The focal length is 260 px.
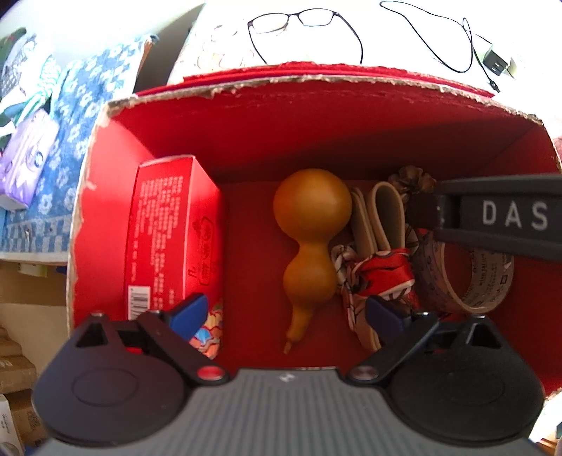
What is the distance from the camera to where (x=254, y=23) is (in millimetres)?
300

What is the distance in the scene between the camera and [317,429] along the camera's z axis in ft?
0.14

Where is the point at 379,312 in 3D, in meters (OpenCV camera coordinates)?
(0.043, 0.038, 0.117)

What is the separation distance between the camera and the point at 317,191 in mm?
176

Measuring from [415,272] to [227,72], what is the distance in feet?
0.63

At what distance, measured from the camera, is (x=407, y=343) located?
7.3 cm

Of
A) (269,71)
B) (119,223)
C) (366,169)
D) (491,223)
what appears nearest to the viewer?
(491,223)

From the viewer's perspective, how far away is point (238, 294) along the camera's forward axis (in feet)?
0.70

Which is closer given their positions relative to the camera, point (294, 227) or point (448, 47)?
point (294, 227)

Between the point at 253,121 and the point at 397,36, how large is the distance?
1.116ft

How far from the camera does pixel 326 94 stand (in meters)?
0.13

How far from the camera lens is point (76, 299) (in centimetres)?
9.1

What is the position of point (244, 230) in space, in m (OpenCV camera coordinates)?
(-0.040, -0.002, 0.227)

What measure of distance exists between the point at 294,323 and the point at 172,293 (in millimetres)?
98

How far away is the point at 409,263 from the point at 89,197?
0.20 m

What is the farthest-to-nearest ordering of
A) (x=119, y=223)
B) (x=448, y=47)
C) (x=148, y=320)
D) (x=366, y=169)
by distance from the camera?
(x=448, y=47) > (x=366, y=169) > (x=119, y=223) > (x=148, y=320)

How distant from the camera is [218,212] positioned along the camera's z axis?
20.2cm

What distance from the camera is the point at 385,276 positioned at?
6.60 inches

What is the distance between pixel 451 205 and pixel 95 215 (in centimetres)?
16.0

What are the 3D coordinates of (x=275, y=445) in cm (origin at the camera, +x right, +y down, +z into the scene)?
(-0.3, 4.1, 3.8)

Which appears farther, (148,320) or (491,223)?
(148,320)

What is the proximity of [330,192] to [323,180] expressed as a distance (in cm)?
1.0

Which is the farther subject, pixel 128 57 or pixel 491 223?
pixel 128 57
